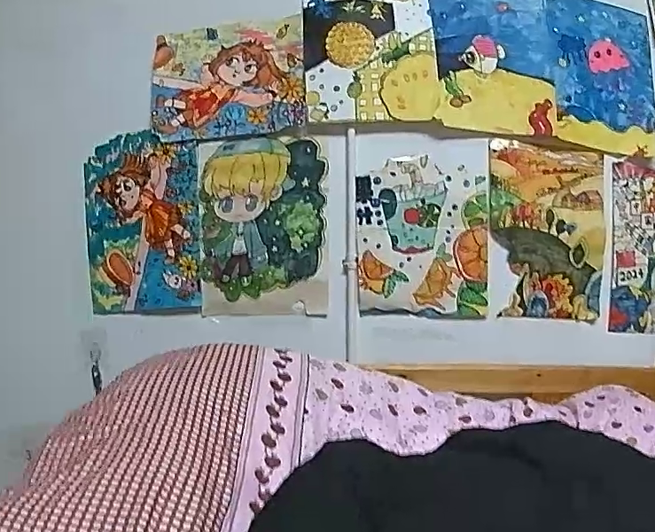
[request] what depth is the point at (483, 516) at
[reply] Around 330 mm.
[request] what depth is the point at (193, 287) at
[reply] Around 1079 mm.
[request] what depth is the point at (486, 238) at
[reply] Around 1061 mm.
[request] what depth is the point at (458, 152) at
[reply] Around 1052 mm.
